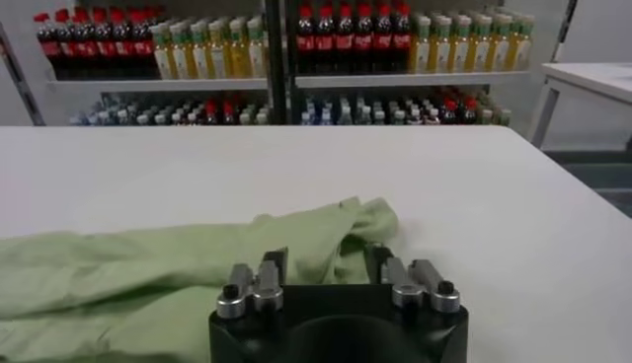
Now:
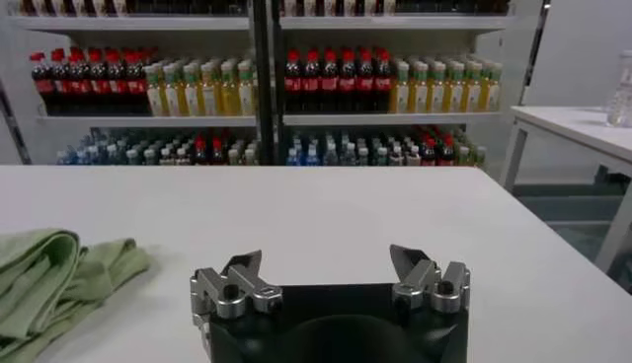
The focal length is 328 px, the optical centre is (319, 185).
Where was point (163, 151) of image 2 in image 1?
[174, 116]
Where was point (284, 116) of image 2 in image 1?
[297, 78]
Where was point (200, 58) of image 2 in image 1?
[208, 16]
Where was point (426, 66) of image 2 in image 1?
[449, 20]
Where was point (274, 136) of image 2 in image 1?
[286, 102]
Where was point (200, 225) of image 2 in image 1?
[207, 186]
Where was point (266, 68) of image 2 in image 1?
[277, 27]
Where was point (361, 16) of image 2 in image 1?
out of view
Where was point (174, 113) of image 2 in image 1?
[183, 76]
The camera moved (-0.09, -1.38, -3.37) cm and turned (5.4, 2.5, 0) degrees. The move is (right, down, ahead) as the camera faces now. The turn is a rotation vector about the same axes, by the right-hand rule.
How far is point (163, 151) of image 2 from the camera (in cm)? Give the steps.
In image 1: (174, 116)
Lens distortion: small
With the camera's turn undone = (174, 116) rotated by (-5.4, -2.5, 0) degrees = (159, 147)
Parallax in x = 159 - 163 = -4 px, too small to triangulate
Estimated depth ~ 137.5 cm
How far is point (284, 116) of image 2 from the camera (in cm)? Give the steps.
In image 1: (297, 78)
Lens distortion: small
With the camera's turn undone = (297, 78) rotated by (-5.4, -2.5, 0) degrees = (283, 111)
Parallax in y = 111 - 116 = -5 px, too small to triangulate
Estimated depth ~ 128.5 cm
